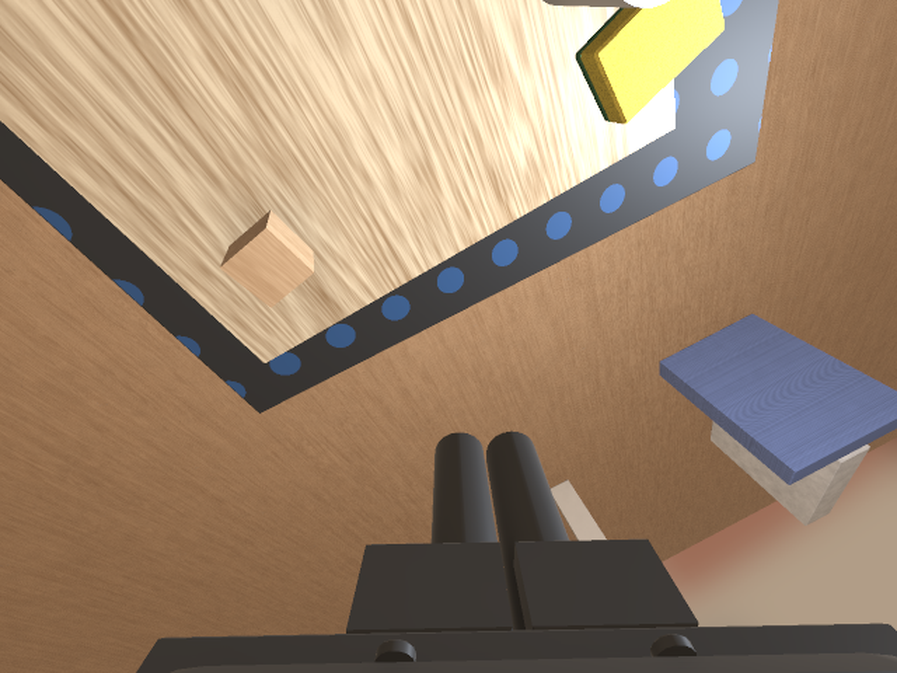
Looking down the gripper's axis, the fingertips are behind the point at x=132, y=246 by 7.1 in.
The point at x=241, y=359 sits 11.7 in from the gripper's fingertips.
Of the two candidates, the block at pixel x=269, y=260 and the sponge at pixel x=645, y=52, the one nearest the TCP is the block.
Relative to the camera, the point at x=342, y=150 sits at a depth of 10.7 in.
